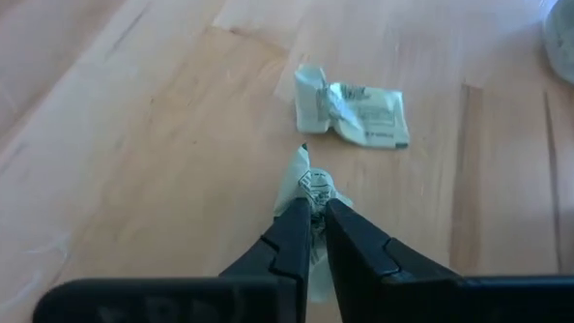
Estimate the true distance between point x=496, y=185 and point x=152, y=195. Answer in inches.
approx 5.7 inches
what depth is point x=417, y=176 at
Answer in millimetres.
The camera is 134 millimetres from point x=417, y=176.
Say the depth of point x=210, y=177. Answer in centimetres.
About 12.7 centimetres.
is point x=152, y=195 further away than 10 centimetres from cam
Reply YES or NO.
YES
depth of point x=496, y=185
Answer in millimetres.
Point x=496, y=185 sits about 135 millimetres away.
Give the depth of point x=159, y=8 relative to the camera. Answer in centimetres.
The camera is 16.4 centimetres from point x=159, y=8.
